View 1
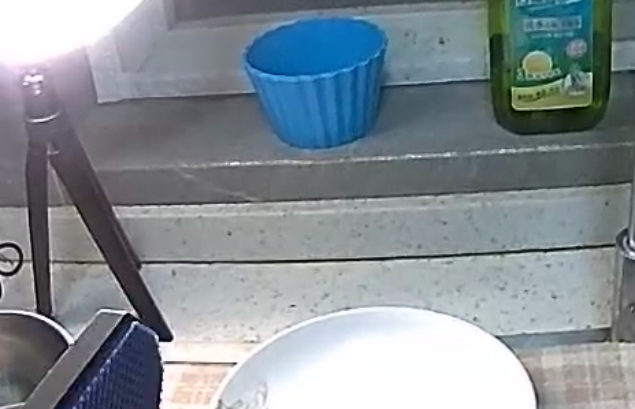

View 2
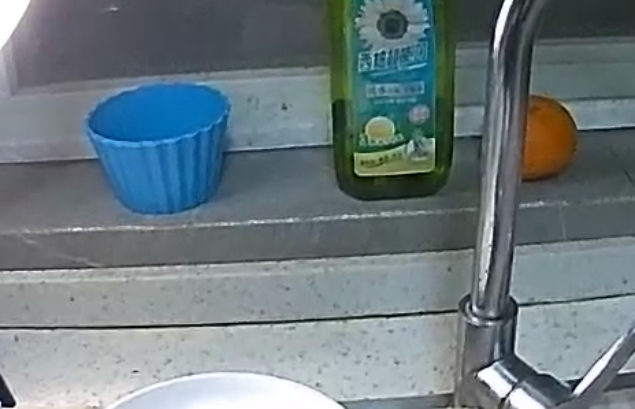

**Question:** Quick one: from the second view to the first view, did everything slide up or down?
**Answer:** up

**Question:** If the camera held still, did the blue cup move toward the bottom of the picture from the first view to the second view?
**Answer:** yes

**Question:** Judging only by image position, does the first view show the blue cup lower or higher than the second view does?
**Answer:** higher

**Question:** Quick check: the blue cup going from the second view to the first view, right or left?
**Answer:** right

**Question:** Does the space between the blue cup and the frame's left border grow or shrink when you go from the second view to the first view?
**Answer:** grow

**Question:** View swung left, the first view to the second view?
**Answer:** no

